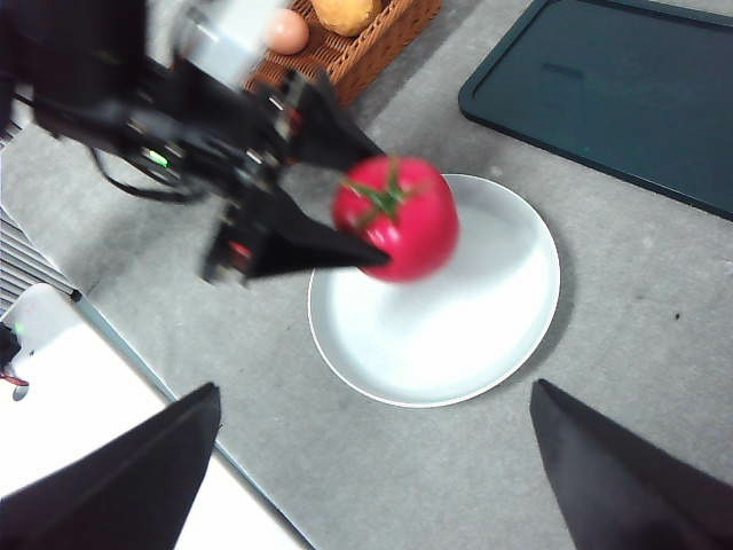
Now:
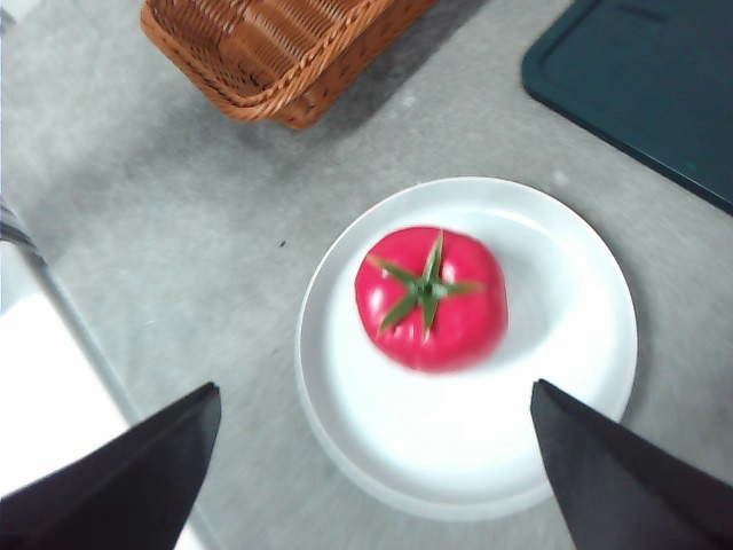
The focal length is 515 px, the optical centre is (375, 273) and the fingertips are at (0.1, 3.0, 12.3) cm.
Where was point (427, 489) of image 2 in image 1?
[423, 396]
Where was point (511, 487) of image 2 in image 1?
[484, 379]
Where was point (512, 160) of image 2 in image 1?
[458, 163]
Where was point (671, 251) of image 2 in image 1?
[579, 208]
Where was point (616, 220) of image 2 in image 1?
[539, 193]
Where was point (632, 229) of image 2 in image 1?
[551, 198]
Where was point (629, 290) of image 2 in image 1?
[551, 234]
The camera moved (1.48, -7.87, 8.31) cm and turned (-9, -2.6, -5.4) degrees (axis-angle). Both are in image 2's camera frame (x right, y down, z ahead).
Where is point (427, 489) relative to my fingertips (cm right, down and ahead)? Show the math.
Same point in image 1: (423, 396)
Lens distortion: small
Without the rotation = (423, 396) rotated by (9, 2.6, 5.4) degrees = (437, 318)
Disparity in y = 318 - 489 = -171 px
Pixels from centre = 318 - 273 = 45 px
Depth = (focal length × move down - pixels from centre × move ahead) / disparity = (515 × (-7.87) - 45 × 8.31) / (-171) = (-4053.05 - 373.95) / (-171) = -4427 / (-171) = 25.9 cm
Right of the camera = (x - centre x) × depth / focal length = (427 - 375) × 25.9 / 515 = 2.6 cm
Down from the camera = (y - centre y) × depth / focal length = (489 - 273) × 25.9 / 515 = 10.9 cm
Offset = (right, down, depth) - fingertips = (2.6, 10.9, 25.9) - (0.1, 3.0, 12.3) = (2.5, 7.9, 13.6) cm
Between the fingers? no
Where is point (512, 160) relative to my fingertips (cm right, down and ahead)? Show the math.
Same point in image 1: (458, 163)
Lens distortion: small
Without the rotation = (458, 163) rotated by (9, 2.6, 5.4) degrees = (501, 84)
Disparity in y = 84 - 160 = -76 px
Pixels from centre = 84 - 273 = -189 px
Depth = (focal length × move down - pixels from centre × move ahead) / disparity = (515 × (-7.87) - (-189) × 8.31) / (-76) = (-4053.05 - (-1570.59)) / (-76) = -2482.46 / (-76) = 32.7 cm
Right of the camera = (x - centre x) × depth / focal length = (512 - 375) × 32.7 / 515 = 8.7 cm
Down from the camera = (y - centre y) × depth / focal length = (160 - 273) × 32.7 / 515 = -7.2 cm
Offset = (right, down, depth) - fingertips = (8.7, -7.2, 32.7) - (0.1, 3.0, 12.3) = (8.6, -10.2, 20.4) cm
Between the fingers? no
